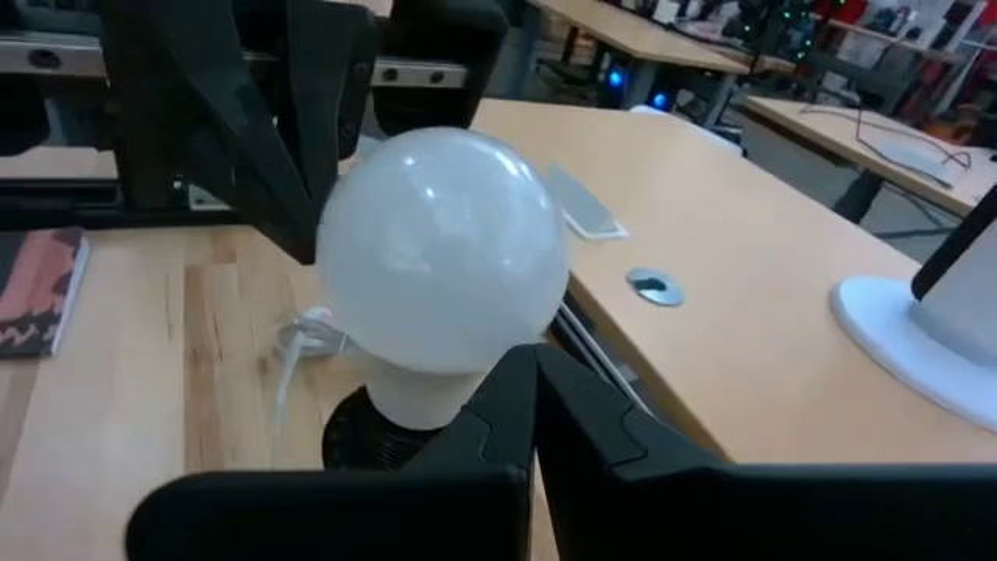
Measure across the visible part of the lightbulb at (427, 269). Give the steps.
Physical size ~ 6.1 cm
Endpoints: (353, 339), (533, 171)
Size in the image = sqrt((533 - 353)**2 + (339 - 171)**2) = 246 px
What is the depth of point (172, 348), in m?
0.399
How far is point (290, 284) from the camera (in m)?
0.488
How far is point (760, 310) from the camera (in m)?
0.639
